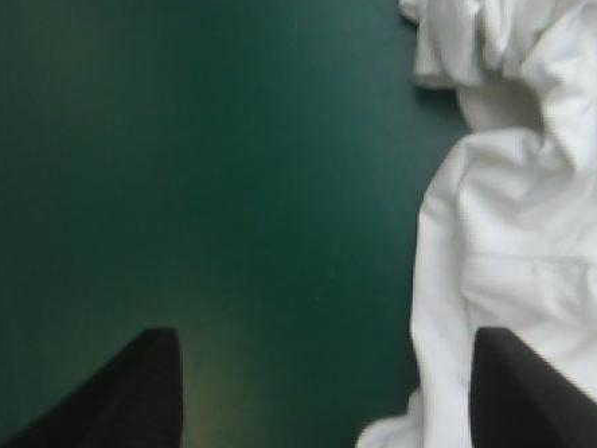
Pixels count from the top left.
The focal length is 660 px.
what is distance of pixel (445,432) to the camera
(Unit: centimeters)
28.3 cm or so.

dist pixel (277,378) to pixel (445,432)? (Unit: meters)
0.084 m or so.

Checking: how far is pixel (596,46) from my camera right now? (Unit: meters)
0.290 m, roughly.

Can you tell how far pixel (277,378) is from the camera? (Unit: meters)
About 0.324 m from the camera.

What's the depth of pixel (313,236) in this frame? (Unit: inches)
12.7 in.

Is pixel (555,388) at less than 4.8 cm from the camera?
No.

